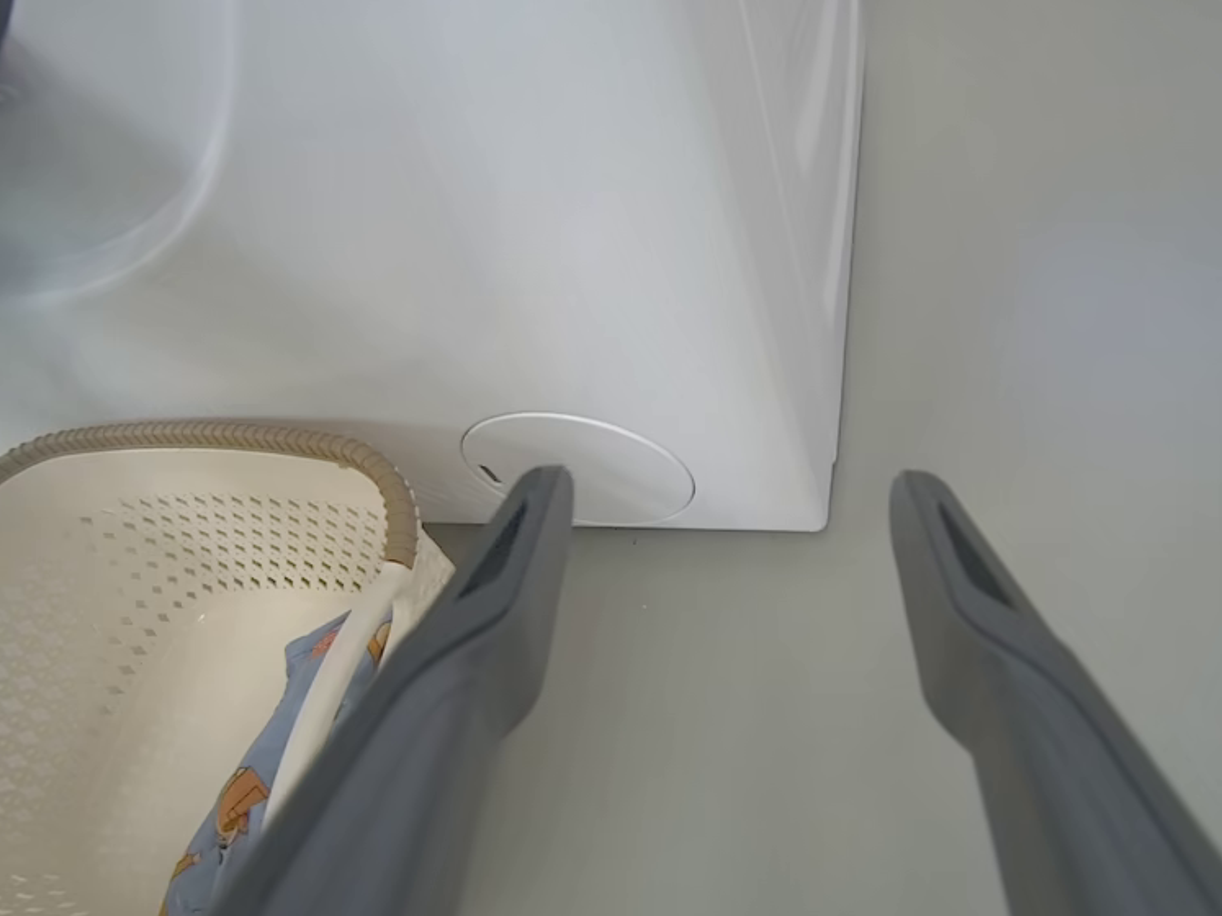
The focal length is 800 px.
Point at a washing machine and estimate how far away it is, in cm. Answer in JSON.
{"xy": [444, 133], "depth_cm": 20.8}
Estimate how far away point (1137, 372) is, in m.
0.406
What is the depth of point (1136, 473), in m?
0.376
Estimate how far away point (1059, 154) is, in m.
0.504
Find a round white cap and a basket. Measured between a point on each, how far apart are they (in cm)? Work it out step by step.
Round white cap: at (597, 466), depth ~ 35.5 cm
Basket: at (85, 689), depth ~ 42.8 cm
Offset in the image plane ~ 32.5 cm
Depth offset = 42.8 - 35.5 = 7.3 cm
Total distance = sqrt(offset in the image plane**2 + depth offset**2) = sqrt(32.5**2 + 7.3**2) = 33.3 cm
